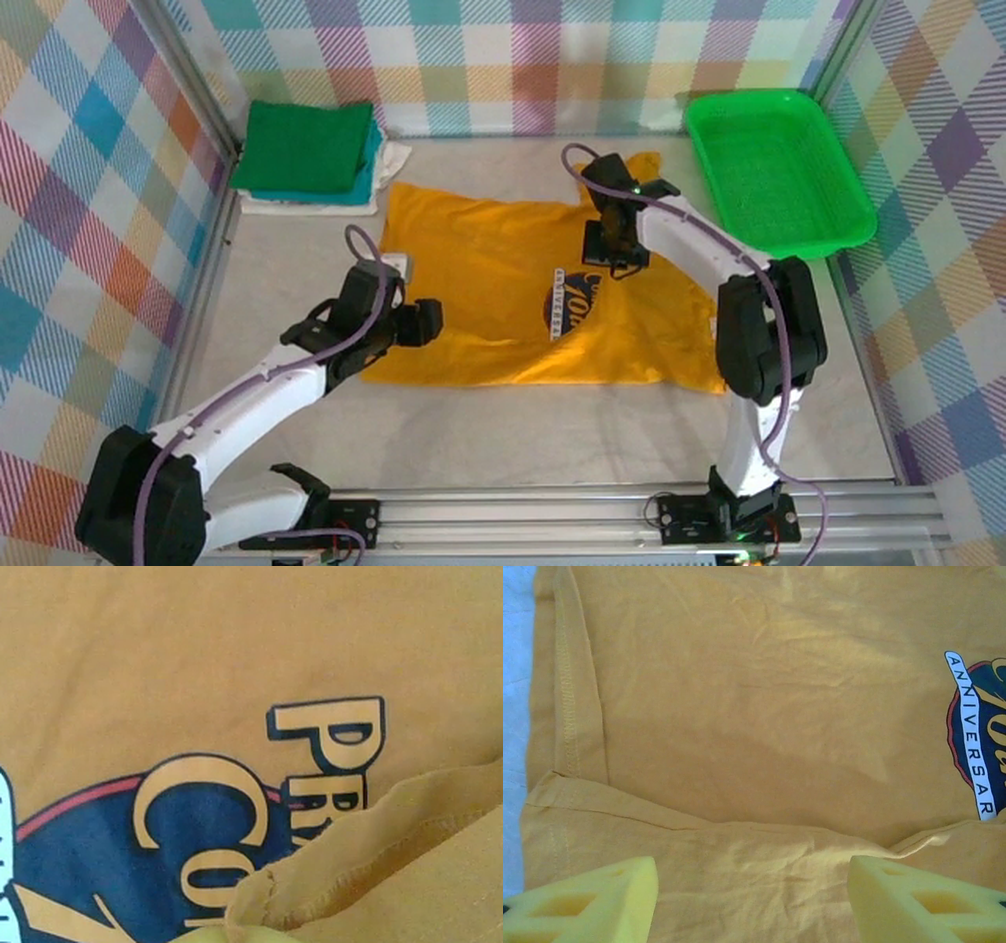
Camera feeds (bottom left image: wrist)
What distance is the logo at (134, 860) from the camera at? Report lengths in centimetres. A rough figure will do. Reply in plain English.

Along the camera's viewing axis, the logo at (134, 860) is 17 cm out.

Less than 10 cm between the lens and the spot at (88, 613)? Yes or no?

No

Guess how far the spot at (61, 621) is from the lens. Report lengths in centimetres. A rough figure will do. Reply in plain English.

Along the camera's viewing axis, the spot at (61, 621) is 16 cm out.

